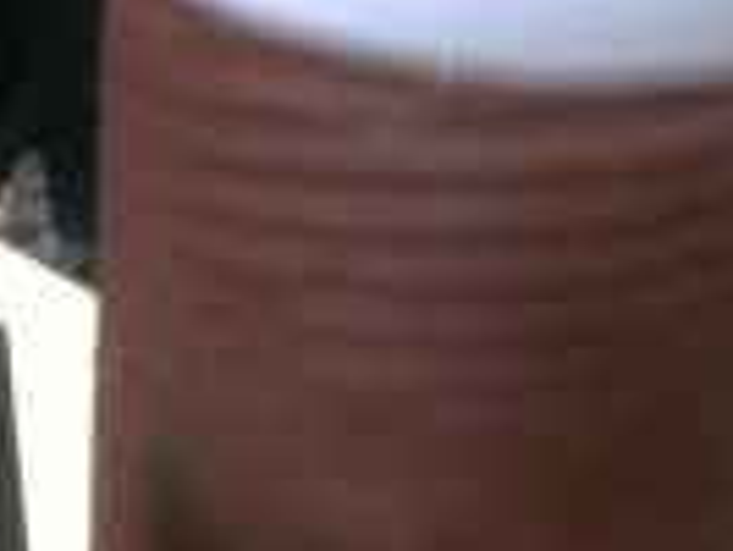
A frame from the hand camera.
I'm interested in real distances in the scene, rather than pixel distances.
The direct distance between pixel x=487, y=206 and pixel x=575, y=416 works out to 0.7 in.
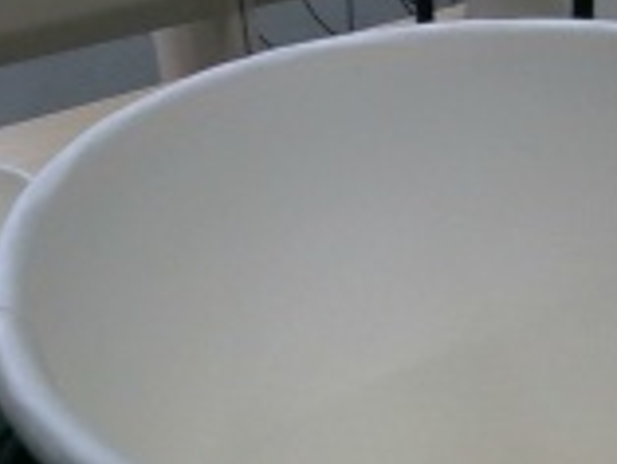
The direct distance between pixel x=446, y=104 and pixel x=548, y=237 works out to 0.9 in.
